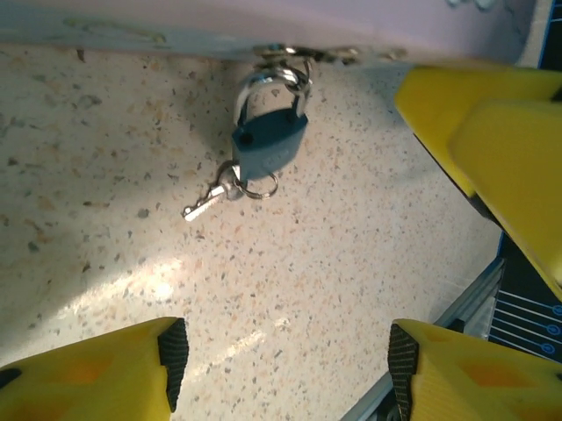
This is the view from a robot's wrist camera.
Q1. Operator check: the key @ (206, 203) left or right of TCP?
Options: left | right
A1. left

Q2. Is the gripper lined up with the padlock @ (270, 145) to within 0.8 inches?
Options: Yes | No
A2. No

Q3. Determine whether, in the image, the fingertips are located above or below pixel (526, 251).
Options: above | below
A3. below

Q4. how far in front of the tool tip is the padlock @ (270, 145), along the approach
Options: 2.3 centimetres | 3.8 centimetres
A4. 3.8 centimetres

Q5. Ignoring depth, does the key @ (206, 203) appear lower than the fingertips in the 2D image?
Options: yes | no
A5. no

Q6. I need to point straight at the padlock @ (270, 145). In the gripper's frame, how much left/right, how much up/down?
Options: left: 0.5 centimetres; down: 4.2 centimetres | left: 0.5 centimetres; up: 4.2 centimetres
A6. left: 0.5 centimetres; up: 4.2 centimetres

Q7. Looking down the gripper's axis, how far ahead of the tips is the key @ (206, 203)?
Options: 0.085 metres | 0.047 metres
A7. 0.047 metres

